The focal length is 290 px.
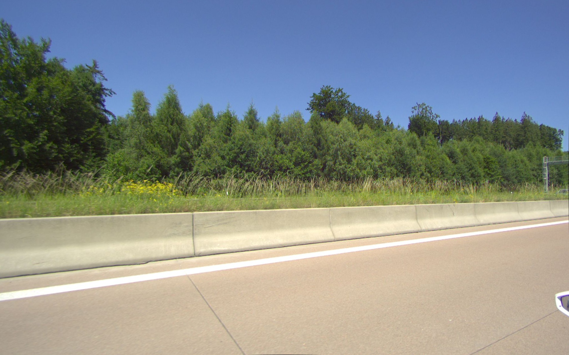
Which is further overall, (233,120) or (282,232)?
(233,120)

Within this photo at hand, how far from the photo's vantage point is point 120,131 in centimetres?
4257

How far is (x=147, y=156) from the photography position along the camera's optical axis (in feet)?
113

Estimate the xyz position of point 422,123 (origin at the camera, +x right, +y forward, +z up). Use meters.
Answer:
(35.04, 75.21, 13.86)

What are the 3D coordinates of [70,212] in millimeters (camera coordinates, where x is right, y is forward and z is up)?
(-3823, 5166, -564)

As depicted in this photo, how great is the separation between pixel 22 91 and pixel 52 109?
3134 millimetres

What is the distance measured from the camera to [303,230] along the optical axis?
715 cm

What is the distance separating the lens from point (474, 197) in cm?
1177

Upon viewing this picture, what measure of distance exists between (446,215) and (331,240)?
17.9ft

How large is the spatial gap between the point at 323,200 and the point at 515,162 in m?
94.4

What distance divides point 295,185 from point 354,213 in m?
35.6

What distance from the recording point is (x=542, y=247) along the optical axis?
6.92 m

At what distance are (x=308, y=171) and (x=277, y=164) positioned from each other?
210 inches

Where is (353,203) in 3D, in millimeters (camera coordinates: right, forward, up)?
(1921, 8393, -656)

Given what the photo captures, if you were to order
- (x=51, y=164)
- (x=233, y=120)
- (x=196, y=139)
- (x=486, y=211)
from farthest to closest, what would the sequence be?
1. (x=233, y=120)
2. (x=196, y=139)
3. (x=51, y=164)
4. (x=486, y=211)

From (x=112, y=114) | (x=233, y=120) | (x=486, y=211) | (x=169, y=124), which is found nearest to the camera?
(x=486, y=211)

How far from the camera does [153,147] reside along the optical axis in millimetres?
35193

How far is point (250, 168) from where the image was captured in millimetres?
40825

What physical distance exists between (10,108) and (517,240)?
124 ft

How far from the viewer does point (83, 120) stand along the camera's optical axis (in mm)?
36414

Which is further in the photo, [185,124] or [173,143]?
[185,124]

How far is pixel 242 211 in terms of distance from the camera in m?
6.43

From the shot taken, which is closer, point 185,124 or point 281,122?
point 185,124
